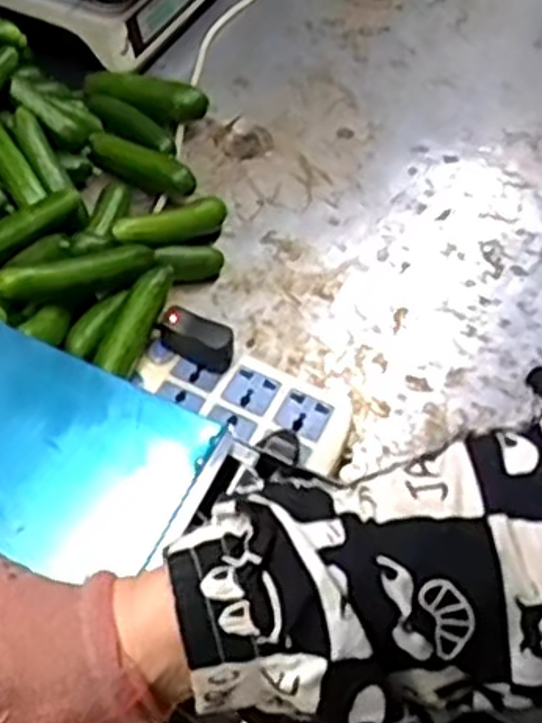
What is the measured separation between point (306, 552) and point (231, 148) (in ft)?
1.959

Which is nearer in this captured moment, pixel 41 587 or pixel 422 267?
pixel 41 587

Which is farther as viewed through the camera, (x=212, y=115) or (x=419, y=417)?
(x=212, y=115)

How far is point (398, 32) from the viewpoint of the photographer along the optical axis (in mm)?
993

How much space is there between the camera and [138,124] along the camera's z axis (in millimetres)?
845

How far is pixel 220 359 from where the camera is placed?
656mm

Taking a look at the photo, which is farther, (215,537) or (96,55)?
(96,55)

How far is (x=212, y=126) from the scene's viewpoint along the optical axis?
877mm

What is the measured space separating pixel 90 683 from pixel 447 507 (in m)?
0.137

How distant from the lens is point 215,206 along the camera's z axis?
0.765 m

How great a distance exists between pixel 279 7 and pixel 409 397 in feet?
1.747

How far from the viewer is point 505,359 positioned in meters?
0.733

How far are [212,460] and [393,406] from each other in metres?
0.269

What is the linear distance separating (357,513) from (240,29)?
0.744 meters

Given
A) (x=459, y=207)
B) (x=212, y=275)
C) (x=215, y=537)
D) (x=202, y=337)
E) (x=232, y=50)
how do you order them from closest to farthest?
1. (x=215, y=537)
2. (x=202, y=337)
3. (x=212, y=275)
4. (x=459, y=207)
5. (x=232, y=50)

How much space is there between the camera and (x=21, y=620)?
32.1 cm

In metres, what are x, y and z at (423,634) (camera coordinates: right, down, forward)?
(0.052, 0.094, 0.333)

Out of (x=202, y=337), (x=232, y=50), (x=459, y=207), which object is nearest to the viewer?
(x=202, y=337)

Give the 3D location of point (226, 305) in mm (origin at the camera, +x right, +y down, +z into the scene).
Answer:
(-37, -47, 746)

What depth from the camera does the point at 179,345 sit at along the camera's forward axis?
0.660 m

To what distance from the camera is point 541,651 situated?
0.340m

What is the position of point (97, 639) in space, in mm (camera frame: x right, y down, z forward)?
(-60, 95, 317)

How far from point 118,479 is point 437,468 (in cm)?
17.5
